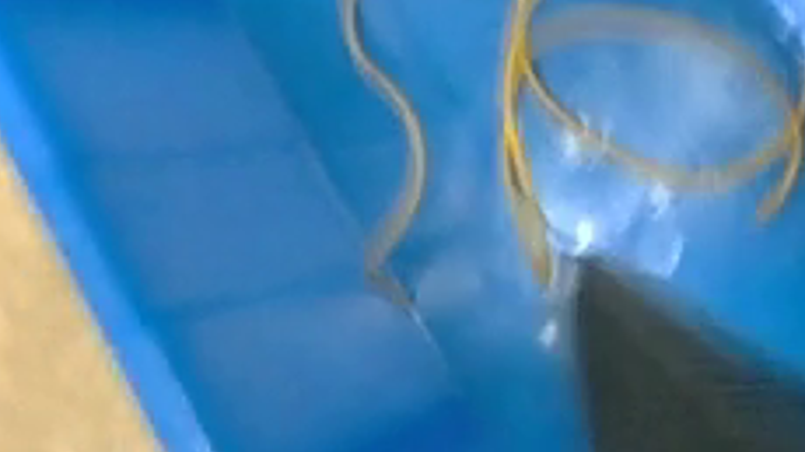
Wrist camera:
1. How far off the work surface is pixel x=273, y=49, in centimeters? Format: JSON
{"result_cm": 0.0}
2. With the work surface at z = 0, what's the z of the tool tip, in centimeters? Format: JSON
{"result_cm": 20.8}
